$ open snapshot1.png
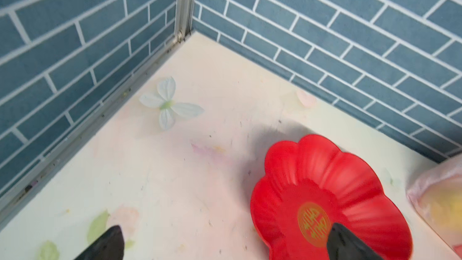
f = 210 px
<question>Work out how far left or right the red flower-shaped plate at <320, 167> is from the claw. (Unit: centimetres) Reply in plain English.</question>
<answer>Maybe 18.0 centimetres to the right.</answer>
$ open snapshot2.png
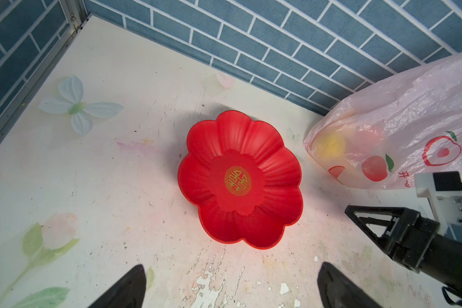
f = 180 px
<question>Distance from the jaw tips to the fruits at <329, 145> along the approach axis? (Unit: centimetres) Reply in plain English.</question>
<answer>About 36.1 centimetres.</answer>
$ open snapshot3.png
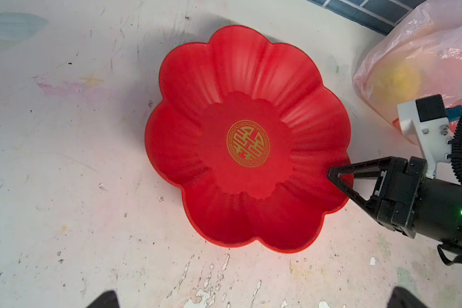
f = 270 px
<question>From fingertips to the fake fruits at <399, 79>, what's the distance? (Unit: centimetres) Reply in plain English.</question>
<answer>43.5 centimetres, roughly.</answer>
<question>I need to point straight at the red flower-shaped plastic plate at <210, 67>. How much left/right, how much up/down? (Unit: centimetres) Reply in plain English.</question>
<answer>4.7 centimetres to the left and 1.6 centimetres up in the gripper's own frame.</answer>
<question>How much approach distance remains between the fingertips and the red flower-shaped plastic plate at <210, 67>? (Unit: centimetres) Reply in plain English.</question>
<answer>The red flower-shaped plastic plate at <210, 67>: 27.3 centimetres.</answer>
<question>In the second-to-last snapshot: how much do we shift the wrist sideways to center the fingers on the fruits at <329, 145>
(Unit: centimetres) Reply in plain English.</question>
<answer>Should be 25.7 centimetres to the right.</answer>
